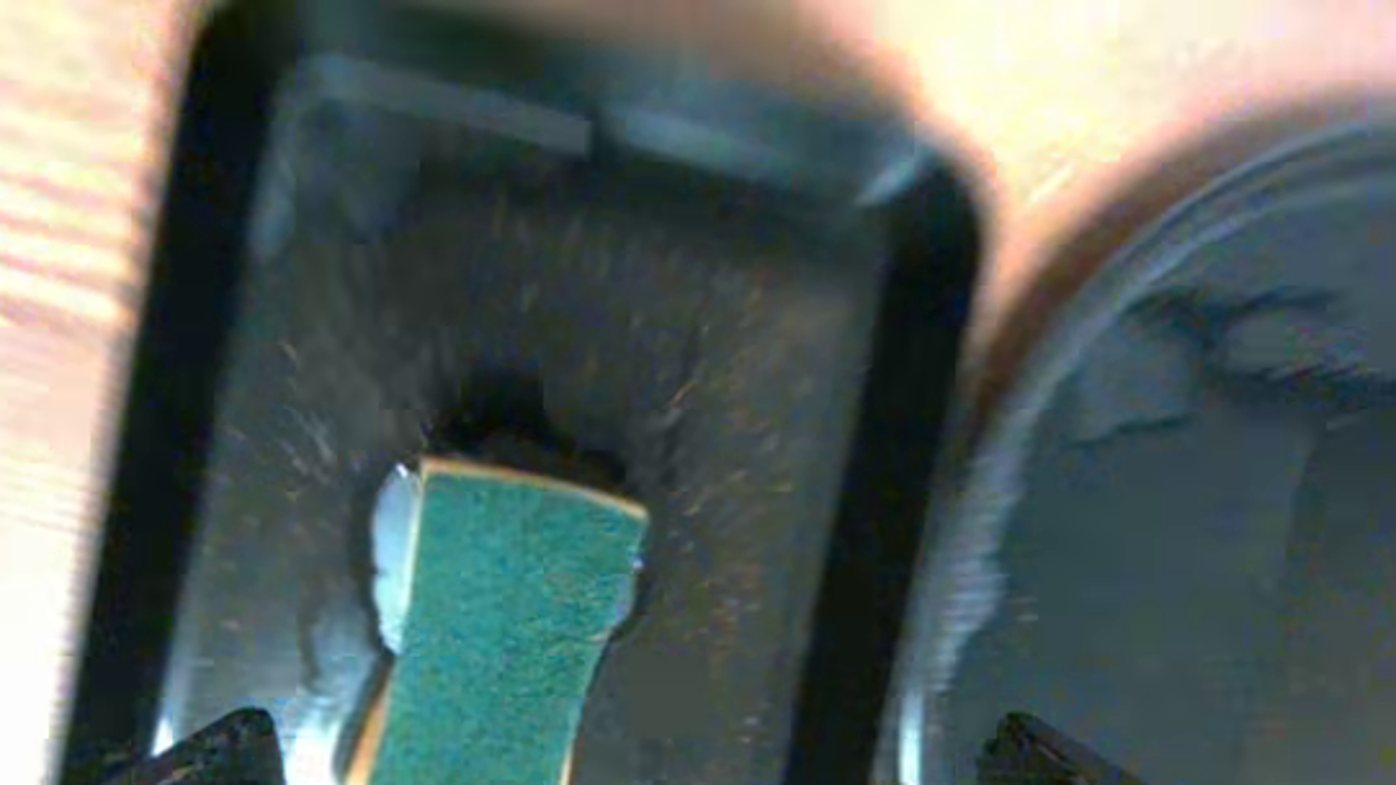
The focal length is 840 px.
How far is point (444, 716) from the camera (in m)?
0.201
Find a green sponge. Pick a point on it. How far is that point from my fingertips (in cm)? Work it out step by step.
Where the fingertips would meet: pixel (624, 758), depth ≈ 9.5 cm
Green sponge: pixel (498, 652), depth ≈ 20.3 cm
Forward = object depth - fingertip depth = 20.3 - 9.5 = 10.8 cm
Right of the fingertips ≈ -3.2 cm
Down from the fingertips ≈ 1.2 cm
Distance = √(forward² + right² + down²) = √(10.8² + (-3.2)² + 1.2²) = 11.3 cm
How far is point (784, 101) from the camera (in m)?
0.199
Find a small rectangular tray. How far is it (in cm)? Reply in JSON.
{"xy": [163, 461], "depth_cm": 19.5}
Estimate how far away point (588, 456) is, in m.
0.231
